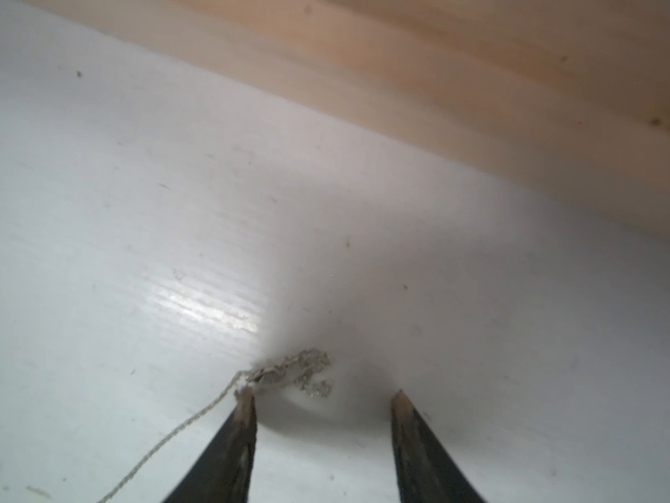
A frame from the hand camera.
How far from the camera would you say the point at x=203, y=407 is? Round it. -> 0.10 m
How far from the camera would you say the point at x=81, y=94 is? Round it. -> 0.07 m
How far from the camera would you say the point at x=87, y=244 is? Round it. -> 0.08 m
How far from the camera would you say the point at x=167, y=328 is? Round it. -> 0.09 m
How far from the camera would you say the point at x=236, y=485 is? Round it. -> 0.08 m
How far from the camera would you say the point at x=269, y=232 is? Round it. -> 0.08 m
